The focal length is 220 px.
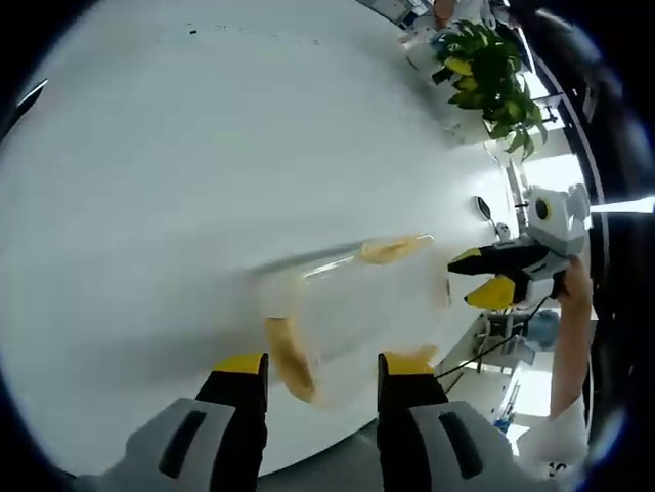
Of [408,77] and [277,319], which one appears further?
[408,77]

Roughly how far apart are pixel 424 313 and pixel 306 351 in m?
0.20

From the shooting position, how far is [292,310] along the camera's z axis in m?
0.19

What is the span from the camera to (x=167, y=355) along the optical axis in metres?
0.13

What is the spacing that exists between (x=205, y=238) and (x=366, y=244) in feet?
0.55

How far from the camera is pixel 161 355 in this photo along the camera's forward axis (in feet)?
0.41

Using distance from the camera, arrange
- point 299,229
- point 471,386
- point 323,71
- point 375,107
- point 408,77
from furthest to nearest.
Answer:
point 471,386, point 408,77, point 375,107, point 323,71, point 299,229

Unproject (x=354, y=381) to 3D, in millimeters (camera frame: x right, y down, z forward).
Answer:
(36, 151, 221)

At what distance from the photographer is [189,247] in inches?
5.80

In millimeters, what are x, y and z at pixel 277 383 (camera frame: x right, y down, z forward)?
(-44, 123, 175)

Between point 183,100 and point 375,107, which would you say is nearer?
point 183,100

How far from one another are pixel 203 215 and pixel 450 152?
534mm

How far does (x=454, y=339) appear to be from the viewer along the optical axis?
36.0 cm

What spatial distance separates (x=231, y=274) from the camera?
164mm

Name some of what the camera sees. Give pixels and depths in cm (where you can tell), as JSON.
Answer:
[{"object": "round white table", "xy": [154, 185], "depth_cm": 13.1}, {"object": "potted green plant", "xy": [491, 67]}]

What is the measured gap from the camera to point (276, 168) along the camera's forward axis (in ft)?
0.63

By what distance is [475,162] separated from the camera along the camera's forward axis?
546 mm

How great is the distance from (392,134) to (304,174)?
0.620ft
